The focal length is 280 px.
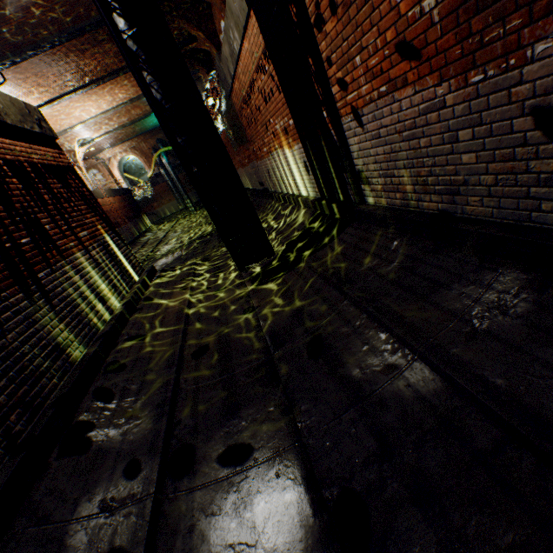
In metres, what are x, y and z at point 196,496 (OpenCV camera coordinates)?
(-0.63, 1.74, 2.19)

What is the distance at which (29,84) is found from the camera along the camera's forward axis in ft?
45.6

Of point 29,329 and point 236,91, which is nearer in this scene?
point 29,329

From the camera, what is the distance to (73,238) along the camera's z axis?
5.12 m

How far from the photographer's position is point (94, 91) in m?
17.6

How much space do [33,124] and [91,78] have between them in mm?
13639

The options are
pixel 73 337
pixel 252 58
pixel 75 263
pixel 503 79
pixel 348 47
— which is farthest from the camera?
pixel 252 58

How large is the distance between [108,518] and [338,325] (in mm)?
2651

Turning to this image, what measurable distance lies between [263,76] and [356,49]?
364 cm

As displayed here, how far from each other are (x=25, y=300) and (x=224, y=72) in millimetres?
8655

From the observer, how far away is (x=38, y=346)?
3.30 m

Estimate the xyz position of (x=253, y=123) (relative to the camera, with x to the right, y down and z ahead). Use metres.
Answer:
(-0.72, -4.79, 8.76)

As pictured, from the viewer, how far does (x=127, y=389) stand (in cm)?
344

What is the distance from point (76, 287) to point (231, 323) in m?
2.57

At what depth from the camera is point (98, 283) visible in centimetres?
518

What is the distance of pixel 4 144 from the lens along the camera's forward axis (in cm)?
457

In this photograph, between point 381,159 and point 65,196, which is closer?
point 381,159

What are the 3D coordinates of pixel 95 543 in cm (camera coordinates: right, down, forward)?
(-128, 188, 196)

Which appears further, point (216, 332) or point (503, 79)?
point (216, 332)

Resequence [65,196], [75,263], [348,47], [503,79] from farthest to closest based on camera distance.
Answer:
[65,196], [75,263], [348,47], [503,79]

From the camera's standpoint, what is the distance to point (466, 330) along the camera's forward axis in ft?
7.20

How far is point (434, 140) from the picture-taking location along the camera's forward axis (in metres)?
2.65

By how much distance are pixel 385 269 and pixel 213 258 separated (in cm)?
648
